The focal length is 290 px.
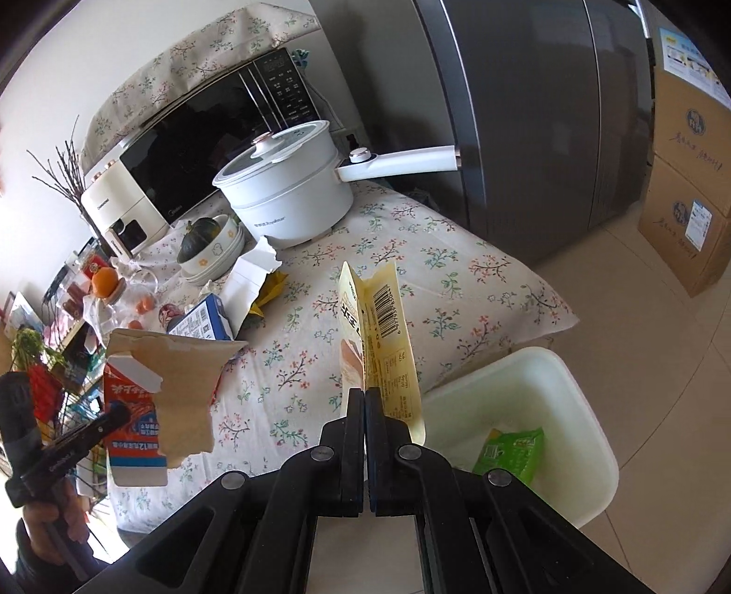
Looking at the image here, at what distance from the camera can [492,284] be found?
0.323m

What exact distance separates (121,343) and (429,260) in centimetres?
36.4

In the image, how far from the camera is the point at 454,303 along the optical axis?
1.065 ft

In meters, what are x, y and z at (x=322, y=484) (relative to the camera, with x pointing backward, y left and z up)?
(-0.067, 0.012, -0.052)

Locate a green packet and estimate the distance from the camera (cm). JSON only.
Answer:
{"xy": [512, 450], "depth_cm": 38.0}

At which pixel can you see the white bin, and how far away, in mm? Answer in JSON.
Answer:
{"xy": [549, 386], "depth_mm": 301}

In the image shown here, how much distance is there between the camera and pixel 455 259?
37.2 centimetres

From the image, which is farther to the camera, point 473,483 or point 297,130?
point 297,130

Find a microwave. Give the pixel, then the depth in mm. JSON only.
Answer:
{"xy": [208, 144], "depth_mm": 516}

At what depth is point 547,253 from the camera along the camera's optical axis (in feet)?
2.107

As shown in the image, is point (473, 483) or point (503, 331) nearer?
point (473, 483)

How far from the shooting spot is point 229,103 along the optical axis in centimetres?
47.3

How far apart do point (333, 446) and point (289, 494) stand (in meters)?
0.026

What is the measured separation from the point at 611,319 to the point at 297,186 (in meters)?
0.753

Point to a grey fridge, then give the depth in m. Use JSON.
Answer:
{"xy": [525, 111], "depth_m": 0.367}

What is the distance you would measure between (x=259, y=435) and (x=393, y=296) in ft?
0.837

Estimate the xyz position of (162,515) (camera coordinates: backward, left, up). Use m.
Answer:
(-0.239, 0.294, -0.303)

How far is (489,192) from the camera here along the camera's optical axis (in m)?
0.463

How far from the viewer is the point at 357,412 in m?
0.098

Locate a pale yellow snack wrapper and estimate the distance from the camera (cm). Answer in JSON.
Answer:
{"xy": [385, 340], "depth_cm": 13.6}

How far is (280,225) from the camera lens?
0.464m
